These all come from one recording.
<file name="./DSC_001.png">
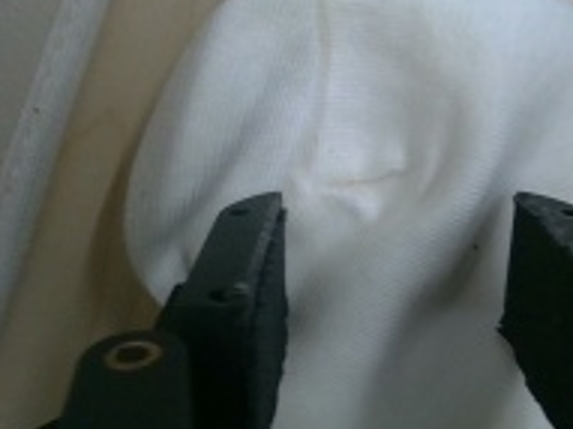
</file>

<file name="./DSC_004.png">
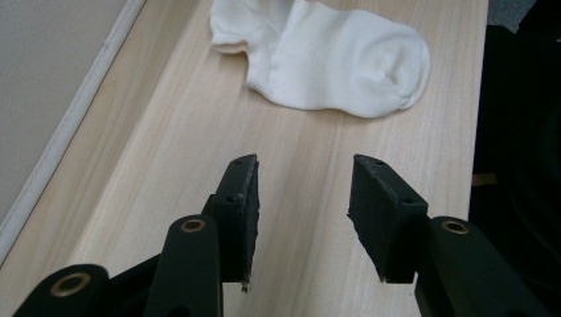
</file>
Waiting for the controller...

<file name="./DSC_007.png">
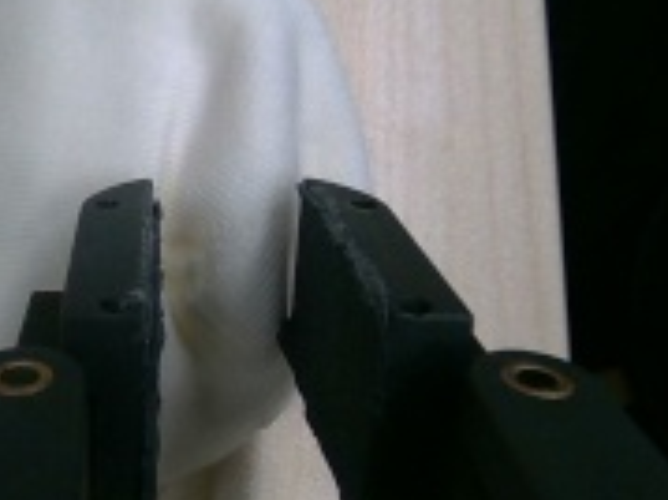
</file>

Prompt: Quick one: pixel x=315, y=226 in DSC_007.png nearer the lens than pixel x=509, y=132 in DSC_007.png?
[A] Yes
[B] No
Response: [A] Yes

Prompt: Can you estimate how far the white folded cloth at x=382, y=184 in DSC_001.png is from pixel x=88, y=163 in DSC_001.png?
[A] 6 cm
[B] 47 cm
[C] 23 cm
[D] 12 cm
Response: [A] 6 cm

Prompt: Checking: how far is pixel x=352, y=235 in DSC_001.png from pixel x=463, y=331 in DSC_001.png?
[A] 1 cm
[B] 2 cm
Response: [B] 2 cm

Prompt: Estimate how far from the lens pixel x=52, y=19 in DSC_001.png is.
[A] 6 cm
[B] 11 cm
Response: [B] 11 cm

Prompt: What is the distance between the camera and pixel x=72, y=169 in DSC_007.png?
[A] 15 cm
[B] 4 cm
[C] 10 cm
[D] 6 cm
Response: [C] 10 cm

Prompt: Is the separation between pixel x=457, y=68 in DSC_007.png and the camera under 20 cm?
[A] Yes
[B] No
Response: [A] Yes

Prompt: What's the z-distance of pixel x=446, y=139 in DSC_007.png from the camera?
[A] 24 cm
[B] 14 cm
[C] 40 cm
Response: [B] 14 cm

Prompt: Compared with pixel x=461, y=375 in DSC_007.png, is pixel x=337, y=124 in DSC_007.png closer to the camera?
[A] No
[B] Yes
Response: [A] No

